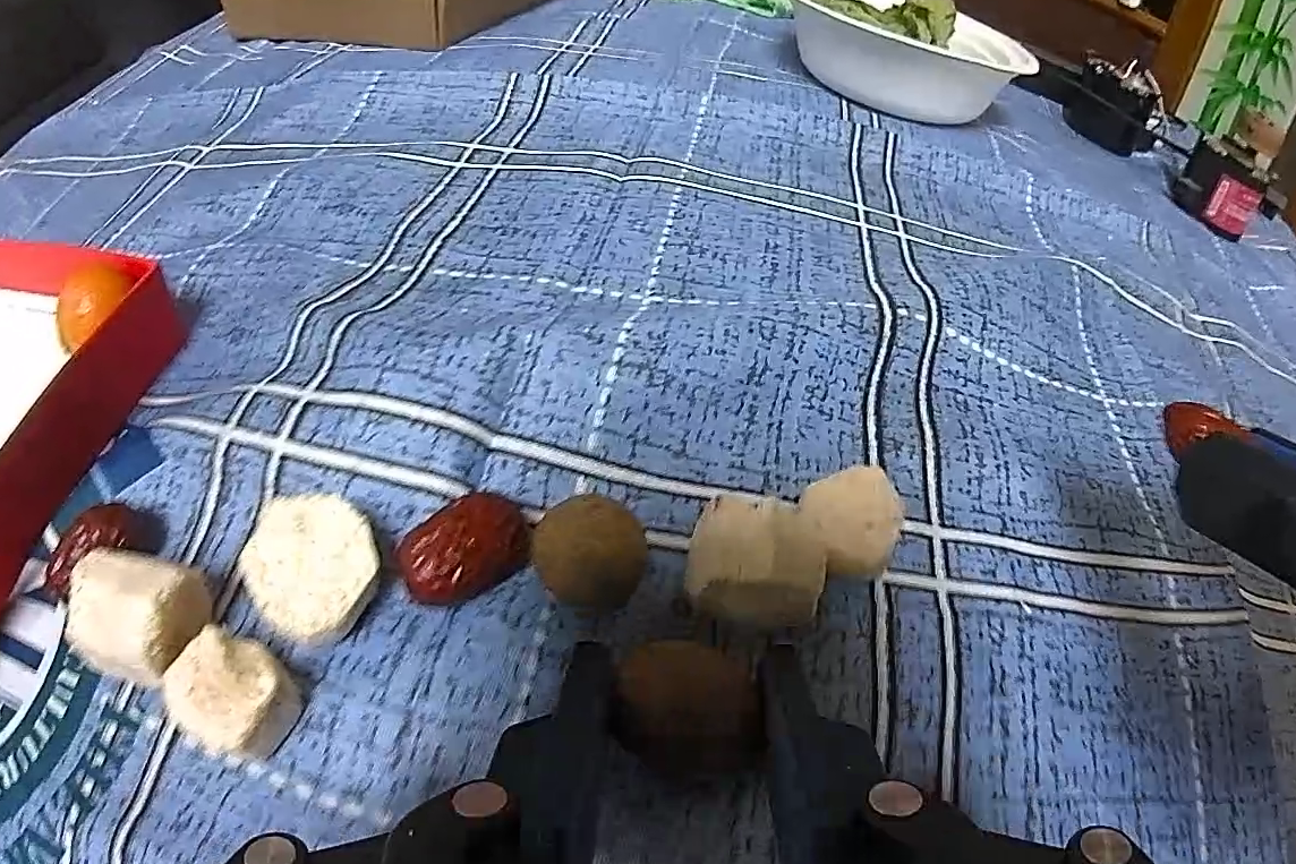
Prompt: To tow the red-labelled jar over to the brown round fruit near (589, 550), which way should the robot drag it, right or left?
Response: left

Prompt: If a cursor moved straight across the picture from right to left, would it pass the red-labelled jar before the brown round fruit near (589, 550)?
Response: yes

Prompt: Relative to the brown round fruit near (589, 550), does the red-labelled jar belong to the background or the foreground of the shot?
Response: the background

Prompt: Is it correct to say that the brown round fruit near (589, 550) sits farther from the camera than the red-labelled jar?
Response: no

